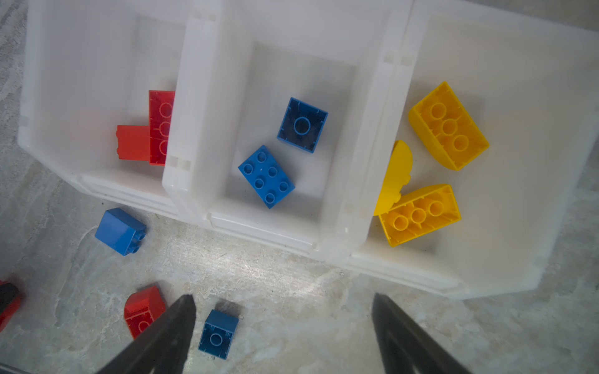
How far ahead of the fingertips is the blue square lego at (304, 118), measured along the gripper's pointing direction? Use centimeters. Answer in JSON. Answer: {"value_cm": 11}
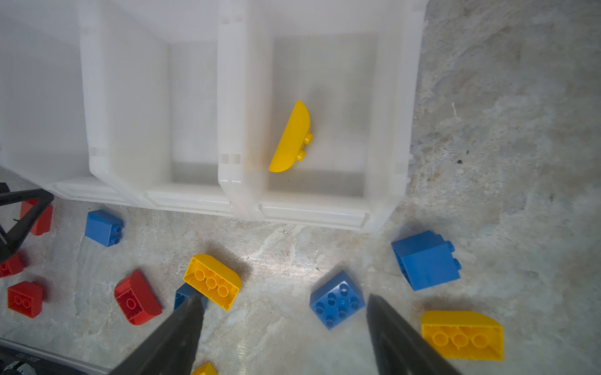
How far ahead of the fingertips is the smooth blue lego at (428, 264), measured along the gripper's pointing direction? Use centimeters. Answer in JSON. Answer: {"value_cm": 7}
